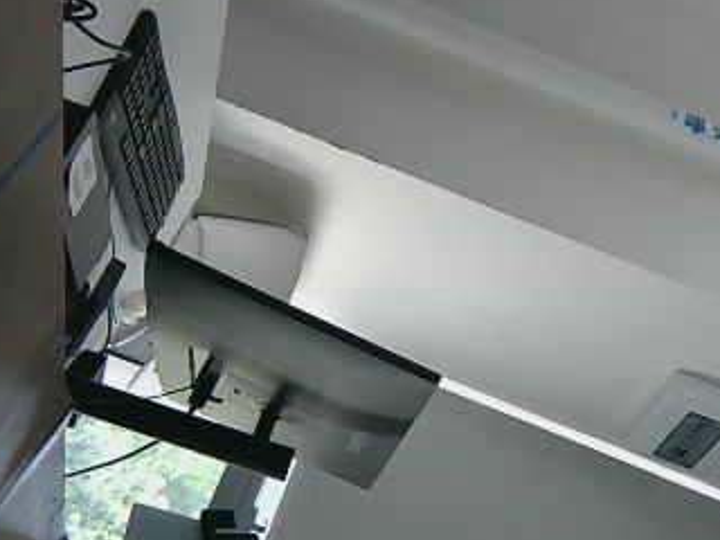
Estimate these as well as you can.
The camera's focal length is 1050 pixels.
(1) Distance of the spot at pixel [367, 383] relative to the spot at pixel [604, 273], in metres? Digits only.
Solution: 1.47
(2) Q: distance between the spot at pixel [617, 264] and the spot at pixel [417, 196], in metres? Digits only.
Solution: 0.49
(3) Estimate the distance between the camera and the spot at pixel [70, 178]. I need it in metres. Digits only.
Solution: 0.97
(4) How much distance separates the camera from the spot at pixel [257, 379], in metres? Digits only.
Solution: 1.20
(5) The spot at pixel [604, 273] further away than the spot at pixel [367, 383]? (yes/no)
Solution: Yes
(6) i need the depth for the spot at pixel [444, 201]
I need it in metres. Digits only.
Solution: 2.43
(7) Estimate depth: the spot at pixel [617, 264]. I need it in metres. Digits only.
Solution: 2.40
